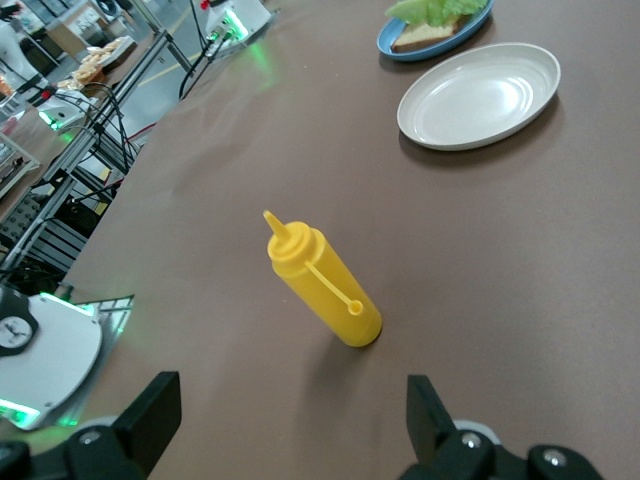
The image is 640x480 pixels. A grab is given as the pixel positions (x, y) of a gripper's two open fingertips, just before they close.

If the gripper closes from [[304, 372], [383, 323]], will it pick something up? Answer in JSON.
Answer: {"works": false, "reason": "off_balance"}

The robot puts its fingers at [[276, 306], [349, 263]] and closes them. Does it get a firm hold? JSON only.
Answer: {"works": true}

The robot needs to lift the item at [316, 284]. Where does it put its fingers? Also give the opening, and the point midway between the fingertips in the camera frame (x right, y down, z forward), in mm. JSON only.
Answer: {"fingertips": [[256, 252], [336, 243]], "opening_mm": 74, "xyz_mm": [-22, 5, 301]}

